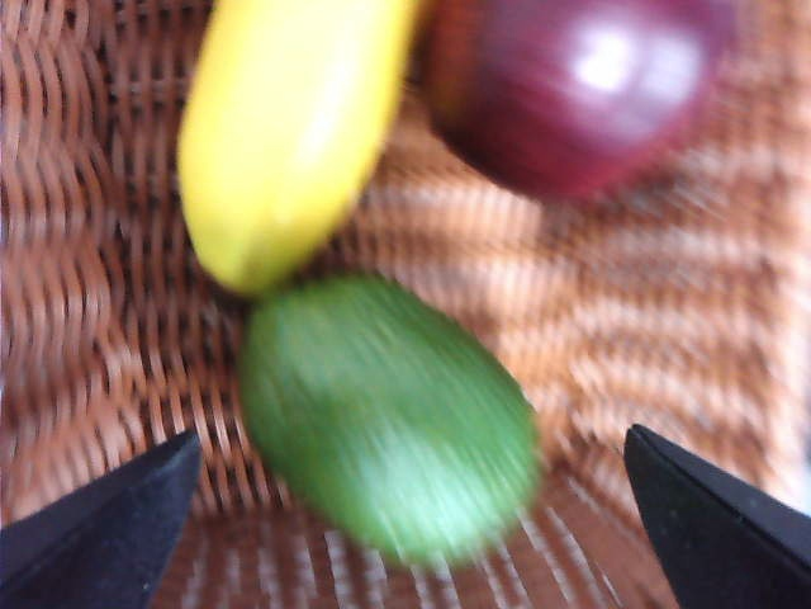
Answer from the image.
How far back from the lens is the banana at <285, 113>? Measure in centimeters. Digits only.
11.4
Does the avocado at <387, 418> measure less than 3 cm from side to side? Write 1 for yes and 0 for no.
0
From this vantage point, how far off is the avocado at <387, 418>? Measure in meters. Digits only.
0.118
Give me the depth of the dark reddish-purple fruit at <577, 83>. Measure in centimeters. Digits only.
11.0
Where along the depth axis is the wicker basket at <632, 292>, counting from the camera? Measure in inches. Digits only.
6.6
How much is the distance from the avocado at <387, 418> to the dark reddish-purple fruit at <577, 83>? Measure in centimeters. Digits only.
7.5
